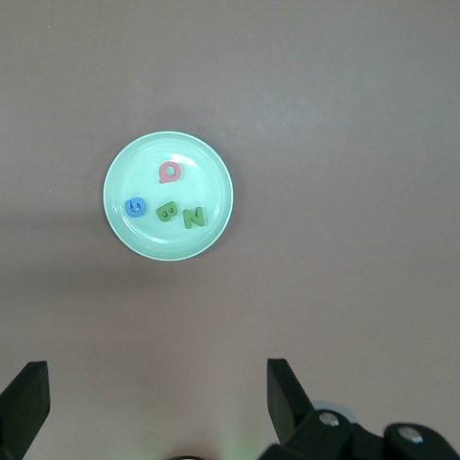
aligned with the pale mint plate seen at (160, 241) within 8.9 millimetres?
Nope.
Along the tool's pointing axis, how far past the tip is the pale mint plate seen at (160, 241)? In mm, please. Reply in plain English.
436 millimetres forward.
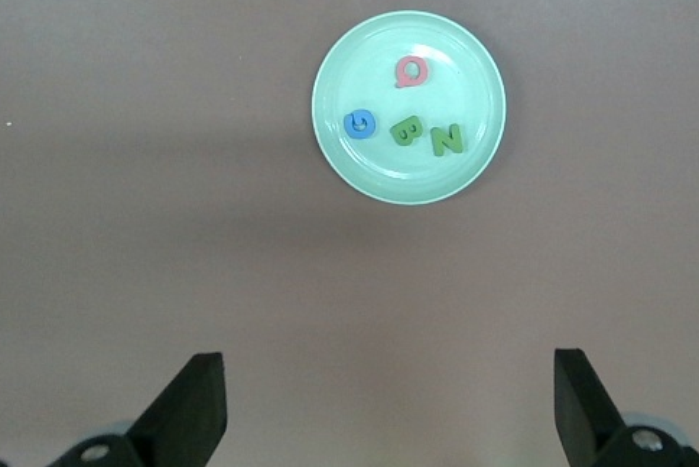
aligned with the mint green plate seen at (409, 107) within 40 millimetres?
Nope.
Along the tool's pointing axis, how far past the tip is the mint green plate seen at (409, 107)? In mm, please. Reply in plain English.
437 millimetres forward.
